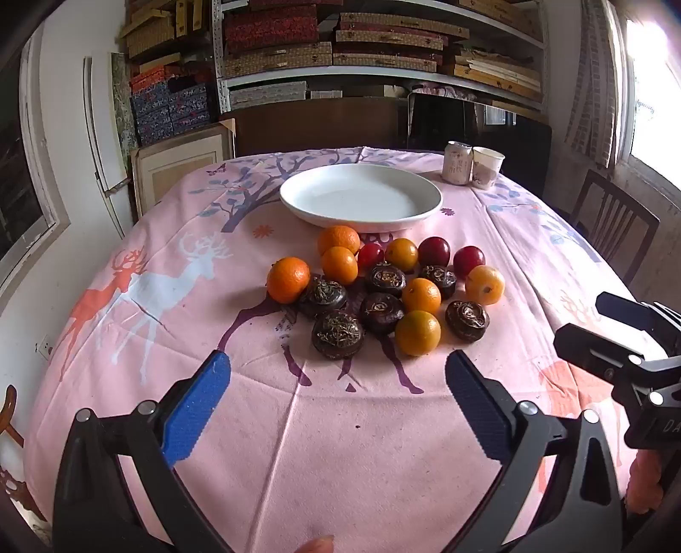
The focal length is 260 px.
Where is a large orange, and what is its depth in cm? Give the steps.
Pixel: (289, 275)
Edges: (272, 298), (301, 260)
Apparent span = sqrt((301 - 272)**2 + (298 - 260)**2) = 48 px
Real span ~ 4.4 cm
Distance = focal length * real span / apparent span = 260 * 4.4 / 48 = 23.8 cm
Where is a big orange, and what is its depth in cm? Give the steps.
Pixel: (339, 263)
Edges: (322, 257), (357, 271)
Apparent span = sqrt((357 - 322)**2 + (271 - 257)**2) = 38 px
Real span ~ 3.7 cm
Distance = focal length * real span / apparent span = 260 * 3.7 / 38 = 25.3 cm
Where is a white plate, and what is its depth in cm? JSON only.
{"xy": [362, 196], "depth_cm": 42.9}
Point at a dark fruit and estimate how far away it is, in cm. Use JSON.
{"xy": [381, 309], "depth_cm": 22.4}
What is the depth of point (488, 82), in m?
0.91
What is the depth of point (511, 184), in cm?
50.4
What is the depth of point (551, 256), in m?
0.30
